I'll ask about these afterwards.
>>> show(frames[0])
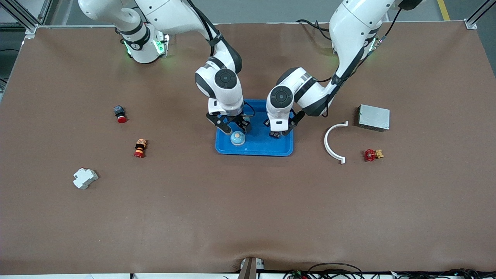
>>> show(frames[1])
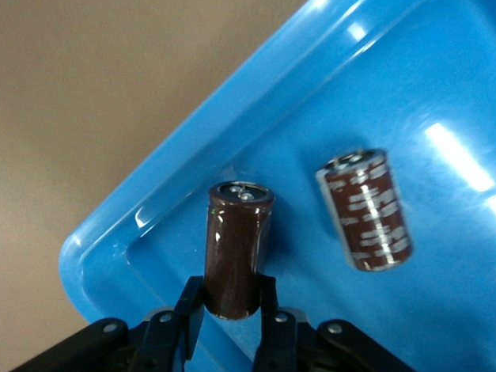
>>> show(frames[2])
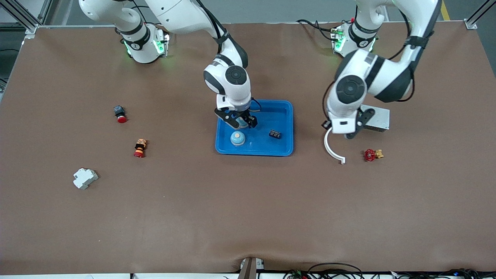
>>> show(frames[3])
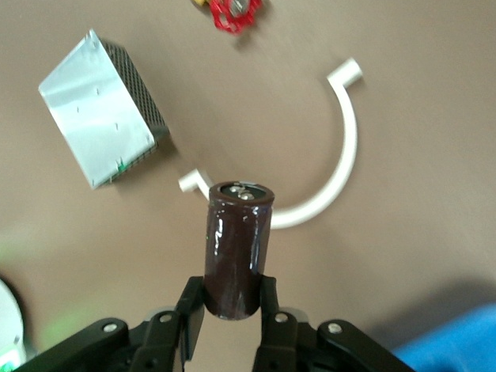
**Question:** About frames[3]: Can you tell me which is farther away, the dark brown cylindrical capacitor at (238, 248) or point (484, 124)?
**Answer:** point (484, 124)

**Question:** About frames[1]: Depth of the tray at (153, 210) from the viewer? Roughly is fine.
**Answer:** approx. 6 in

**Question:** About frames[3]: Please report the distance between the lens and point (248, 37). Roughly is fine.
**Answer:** approx. 11 in

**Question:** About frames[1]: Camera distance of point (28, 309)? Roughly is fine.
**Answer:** approx. 9 in

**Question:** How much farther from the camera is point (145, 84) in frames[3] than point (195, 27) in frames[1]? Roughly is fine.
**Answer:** 7 in

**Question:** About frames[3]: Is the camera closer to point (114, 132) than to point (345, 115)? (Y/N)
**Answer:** N

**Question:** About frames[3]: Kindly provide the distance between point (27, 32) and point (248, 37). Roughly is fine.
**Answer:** approx. 11 in

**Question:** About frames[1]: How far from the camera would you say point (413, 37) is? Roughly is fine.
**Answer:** approx. 5 in

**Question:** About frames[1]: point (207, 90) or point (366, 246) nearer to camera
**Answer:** point (366, 246)

